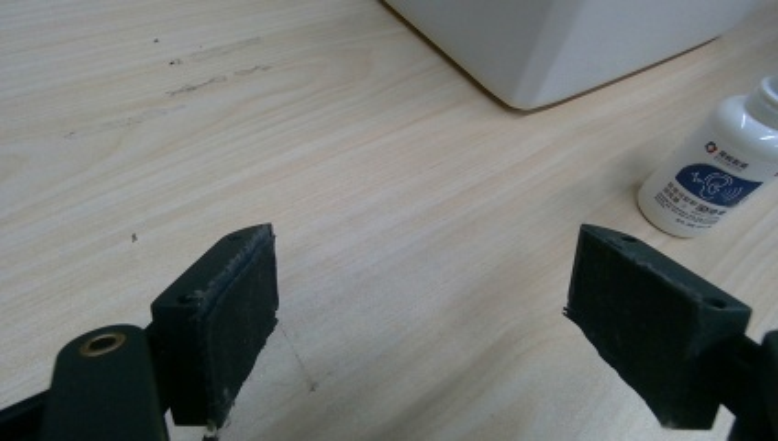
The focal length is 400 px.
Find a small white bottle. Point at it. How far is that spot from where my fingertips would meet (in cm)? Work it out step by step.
Where the fingertips would meet: pixel (423, 247), depth ≈ 11.4 cm
Small white bottle: pixel (711, 175), depth ≈ 14.4 cm
Forward = object depth − fingertip depth = 14.4 − 11.4 = 3.0 cm
Right of the fingertips ≈ 10.8 cm
Down from the fingertips ≈ -2.4 cm
Distance = √(forward² + right² + down²) = √(3.0² + 10.8² + (-2.4)²) = 11.5 cm
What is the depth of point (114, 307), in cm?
12.9
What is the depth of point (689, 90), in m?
0.237
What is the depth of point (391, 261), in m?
0.149
